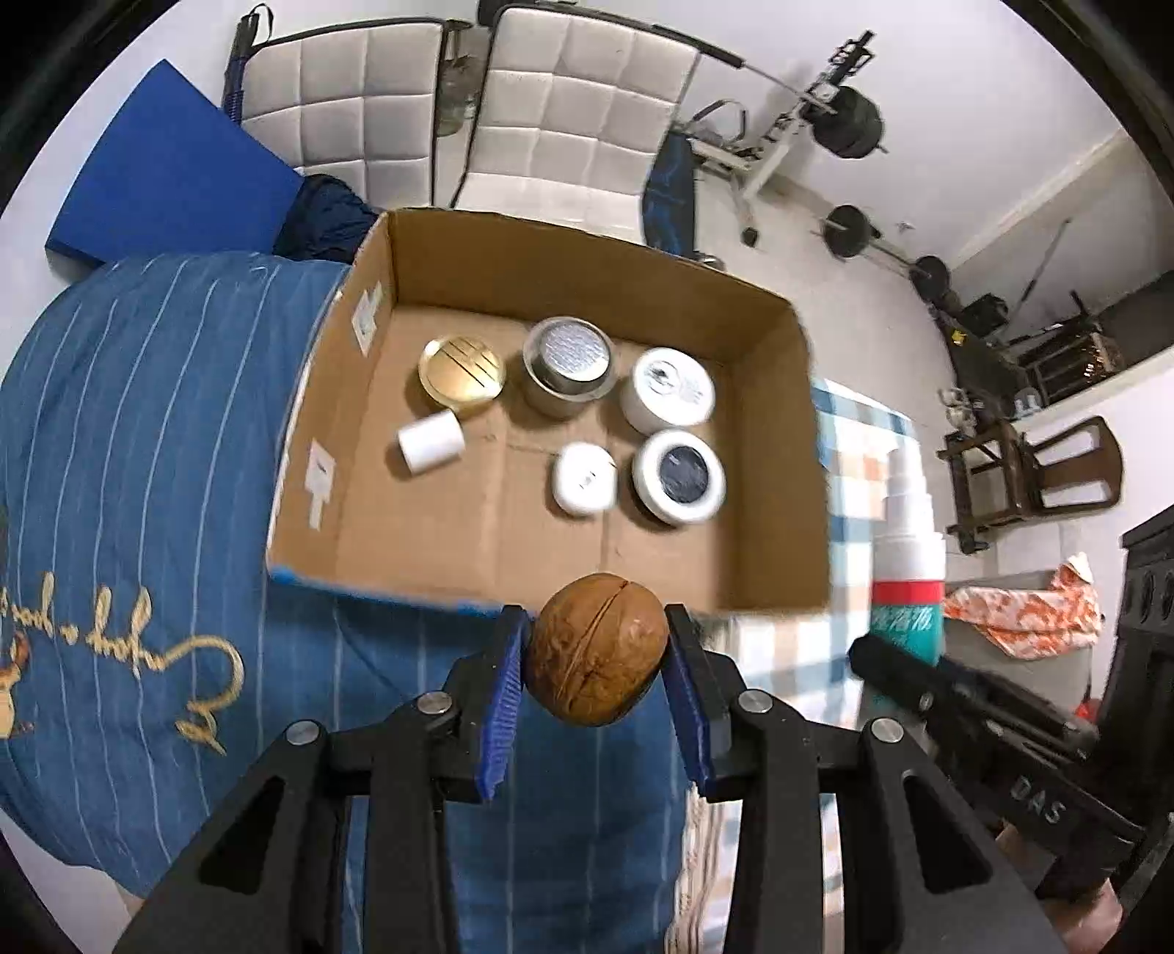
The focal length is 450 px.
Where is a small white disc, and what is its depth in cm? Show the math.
Pixel: (585, 479)
Edge pixels: (584, 442), (584, 516)
Size in pixels = 516 - 442 = 74 px
True size: about 5.4 cm
Distance = focal length * true size / size in pixels = 450 * 5.4 / 74 = 32.8 cm
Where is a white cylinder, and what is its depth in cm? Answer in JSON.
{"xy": [431, 441], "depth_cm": 28.7}
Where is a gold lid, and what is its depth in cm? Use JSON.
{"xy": [463, 371], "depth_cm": 30.5}
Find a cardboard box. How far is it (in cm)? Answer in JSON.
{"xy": [764, 470], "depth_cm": 31.1}
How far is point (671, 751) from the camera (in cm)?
32.0
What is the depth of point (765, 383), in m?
0.319
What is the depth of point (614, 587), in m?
0.101
